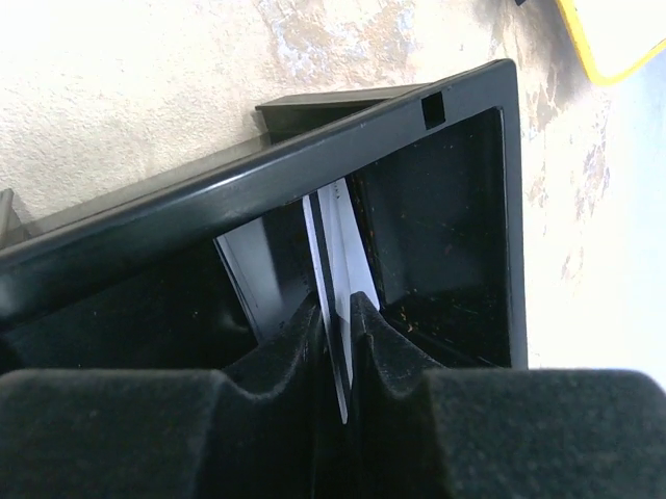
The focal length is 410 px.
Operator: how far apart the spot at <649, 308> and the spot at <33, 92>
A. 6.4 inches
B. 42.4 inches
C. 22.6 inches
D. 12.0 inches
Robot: C.
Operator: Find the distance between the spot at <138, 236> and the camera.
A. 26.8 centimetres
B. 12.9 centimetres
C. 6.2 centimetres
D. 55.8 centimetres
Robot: C.
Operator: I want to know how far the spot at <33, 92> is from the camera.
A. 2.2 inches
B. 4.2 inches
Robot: B.
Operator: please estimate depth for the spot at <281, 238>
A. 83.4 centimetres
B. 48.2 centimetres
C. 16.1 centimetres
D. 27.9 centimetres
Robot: C.
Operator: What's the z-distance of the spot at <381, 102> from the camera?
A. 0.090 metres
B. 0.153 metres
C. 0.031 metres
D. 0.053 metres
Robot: A.
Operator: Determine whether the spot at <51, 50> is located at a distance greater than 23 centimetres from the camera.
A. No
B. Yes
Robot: A.
